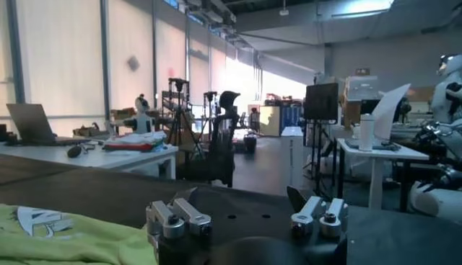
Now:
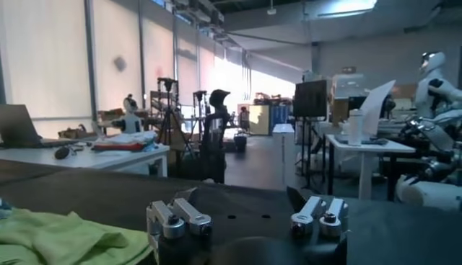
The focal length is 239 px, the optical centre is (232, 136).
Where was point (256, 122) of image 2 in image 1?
[267, 123]
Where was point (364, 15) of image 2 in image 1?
[379, 16]
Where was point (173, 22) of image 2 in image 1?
[186, 23]
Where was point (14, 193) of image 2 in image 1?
[28, 191]
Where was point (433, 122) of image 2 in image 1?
[450, 128]
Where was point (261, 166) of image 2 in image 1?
[270, 168]
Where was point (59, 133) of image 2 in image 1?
[74, 131]
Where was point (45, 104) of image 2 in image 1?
[61, 102]
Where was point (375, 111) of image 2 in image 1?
[388, 116]
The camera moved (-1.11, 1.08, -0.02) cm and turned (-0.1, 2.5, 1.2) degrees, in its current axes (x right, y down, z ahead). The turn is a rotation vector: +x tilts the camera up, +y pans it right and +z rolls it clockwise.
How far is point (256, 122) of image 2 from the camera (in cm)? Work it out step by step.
Same point in image 1: (267, 123)
Lens distortion: small
Without the rotation = (267, 123) rotated by (0.1, -2.5, -1.2) degrees = (256, 122)
Disparity in x = 256 - 256 = 0 px, too small to triangulate
Depth ≈ 694.1 cm
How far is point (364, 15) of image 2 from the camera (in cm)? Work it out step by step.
Same point in image 1: (379, 16)
Lens distortion: small
Without the rotation = (379, 16) rotated by (0.1, -2.5, -1.2) degrees = (363, 16)
Disparity in x = 363 - 364 = -1 px, too small to triangulate
Depth ≈ 564.8 cm
